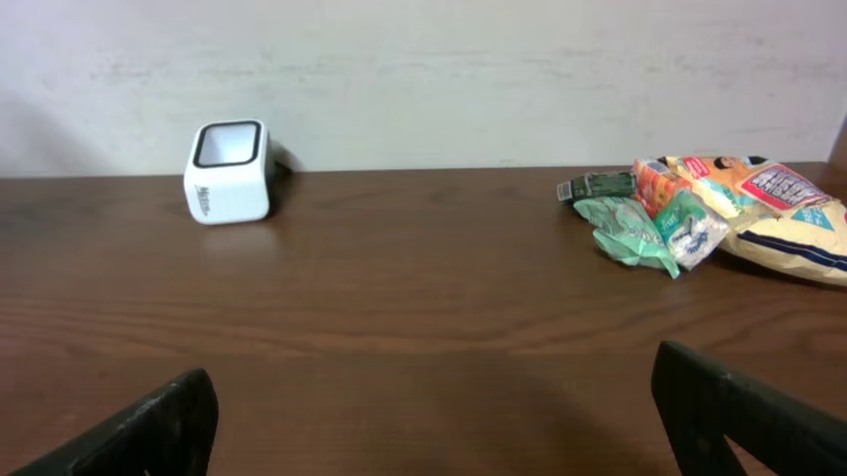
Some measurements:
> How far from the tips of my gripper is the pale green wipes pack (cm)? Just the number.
35.5
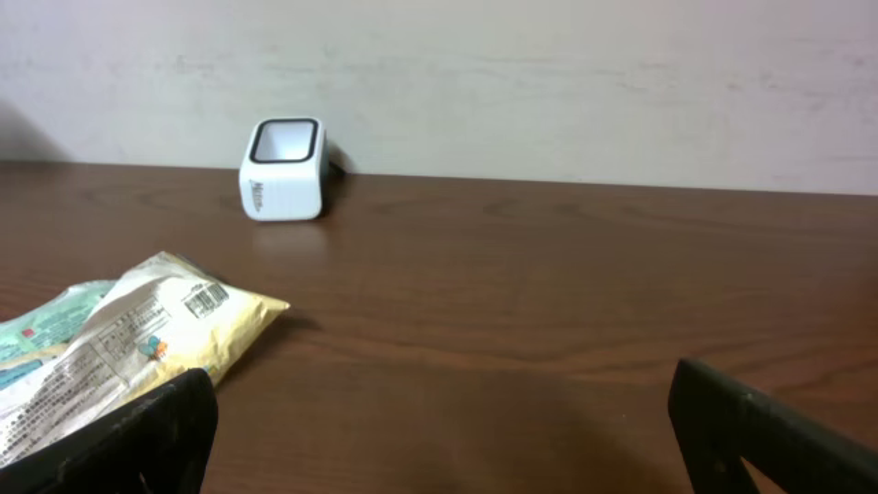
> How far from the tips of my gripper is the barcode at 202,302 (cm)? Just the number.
26.8
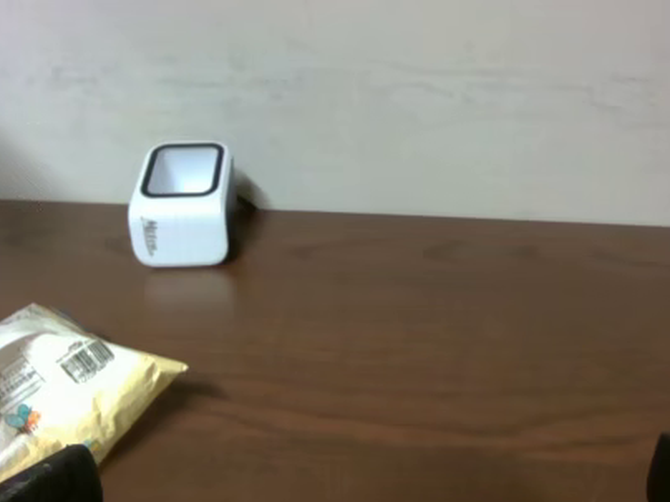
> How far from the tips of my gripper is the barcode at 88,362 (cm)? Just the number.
26.8
